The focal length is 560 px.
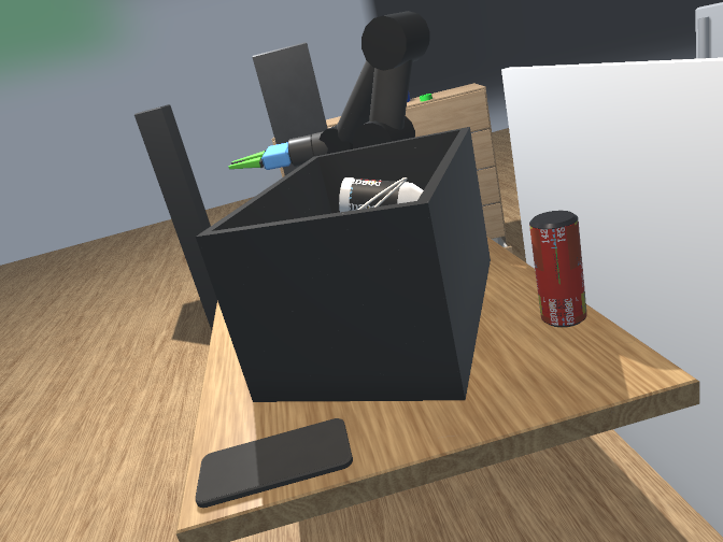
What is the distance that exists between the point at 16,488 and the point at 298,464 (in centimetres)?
156.9

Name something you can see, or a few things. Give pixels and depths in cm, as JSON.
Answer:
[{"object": "phone", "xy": [273, 462], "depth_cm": 55.5}, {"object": "can", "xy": [558, 268], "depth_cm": 65.7}]

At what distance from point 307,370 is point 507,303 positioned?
0.996 ft

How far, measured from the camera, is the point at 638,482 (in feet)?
3.981

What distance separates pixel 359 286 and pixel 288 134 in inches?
58.65

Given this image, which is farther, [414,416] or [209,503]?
[414,416]

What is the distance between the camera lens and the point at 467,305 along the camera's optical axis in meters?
0.669

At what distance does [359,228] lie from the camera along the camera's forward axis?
548 millimetres

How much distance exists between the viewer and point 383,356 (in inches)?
23.72

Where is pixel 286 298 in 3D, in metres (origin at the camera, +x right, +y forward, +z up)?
(-0.082, 0.606, -0.030)

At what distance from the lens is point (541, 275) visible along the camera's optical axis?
0.674 metres

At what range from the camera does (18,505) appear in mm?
1579

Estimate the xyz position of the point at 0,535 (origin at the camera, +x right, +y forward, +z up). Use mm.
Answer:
(-987, 1478, -723)

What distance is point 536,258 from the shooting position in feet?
2.206

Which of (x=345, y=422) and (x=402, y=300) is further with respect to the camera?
(x=345, y=422)

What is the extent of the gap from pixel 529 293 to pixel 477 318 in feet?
0.359

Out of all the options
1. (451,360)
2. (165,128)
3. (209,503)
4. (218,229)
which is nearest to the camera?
(209,503)

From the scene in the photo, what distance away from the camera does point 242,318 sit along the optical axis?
63.4 centimetres
